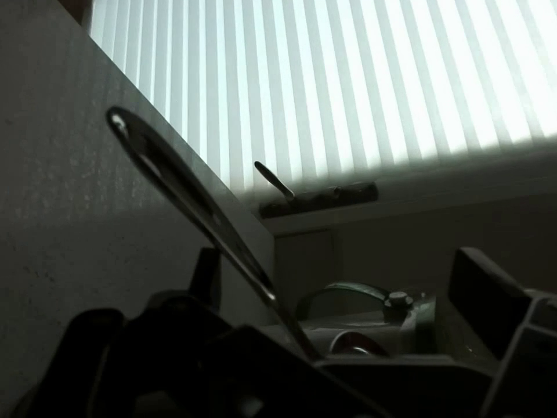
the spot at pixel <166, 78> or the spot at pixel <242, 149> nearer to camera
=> The spot at pixel <242, 149>
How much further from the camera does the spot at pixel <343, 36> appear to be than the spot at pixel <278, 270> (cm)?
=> 25.7 centimeters
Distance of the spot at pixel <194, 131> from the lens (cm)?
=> 107.7 centimeters
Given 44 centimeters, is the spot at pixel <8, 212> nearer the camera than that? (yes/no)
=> Yes
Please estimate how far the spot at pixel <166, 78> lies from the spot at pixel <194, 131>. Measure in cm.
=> 21.8 centimeters
